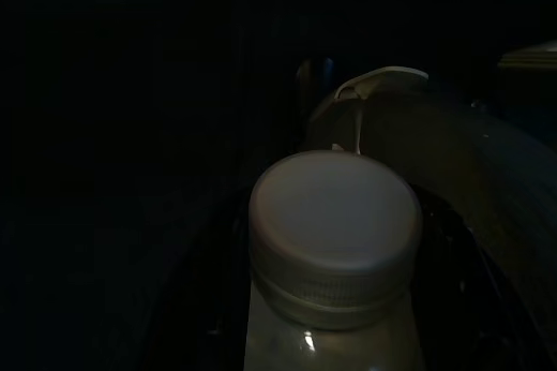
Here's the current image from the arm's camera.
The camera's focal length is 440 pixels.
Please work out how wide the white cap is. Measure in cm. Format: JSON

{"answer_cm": 3.3}

